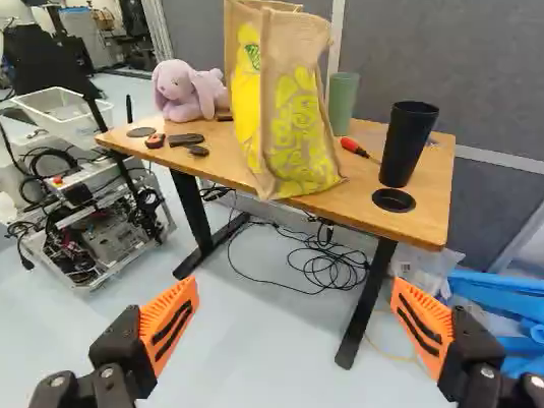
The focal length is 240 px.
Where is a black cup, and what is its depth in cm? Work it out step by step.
Pixel: (412, 117)
Edge pixels: (386, 135), (421, 151)
Size in pixels = sqrt((421 - 386)^2 + (151 - 135)^2) = 38 px
Real size: about 8.2 cm
Distance from the camera = focal length * real size / size in pixels = 240 * 8.2 / 38 = 51.8 cm
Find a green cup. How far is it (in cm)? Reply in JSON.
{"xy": [342, 94], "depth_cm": 72.9}
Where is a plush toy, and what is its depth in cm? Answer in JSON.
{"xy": [188, 94], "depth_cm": 85.9}
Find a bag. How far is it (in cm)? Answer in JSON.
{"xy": [275, 43], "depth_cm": 36.7}
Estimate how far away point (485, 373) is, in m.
0.10
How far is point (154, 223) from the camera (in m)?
1.31
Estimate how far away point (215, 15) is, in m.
1.08
